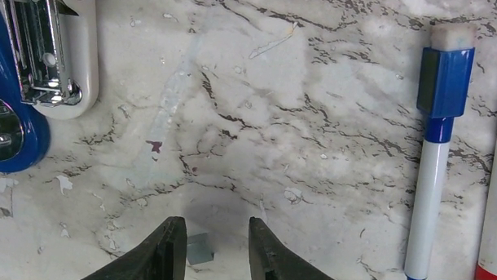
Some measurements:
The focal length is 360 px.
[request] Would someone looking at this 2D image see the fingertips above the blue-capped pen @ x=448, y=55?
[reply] No.
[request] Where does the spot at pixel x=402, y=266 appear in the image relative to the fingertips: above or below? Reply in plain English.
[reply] The spot at pixel x=402, y=266 appears below the fingertips in the image.
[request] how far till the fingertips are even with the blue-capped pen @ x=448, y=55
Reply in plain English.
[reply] In the pointing direction, the distance still to close between the jaws and the blue-capped pen @ x=448, y=55 is 22 millimetres.
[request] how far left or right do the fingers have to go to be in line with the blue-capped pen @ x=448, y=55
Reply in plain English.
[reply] Taken left-right from the claw, the blue-capped pen @ x=448, y=55 is located 77 millimetres right.
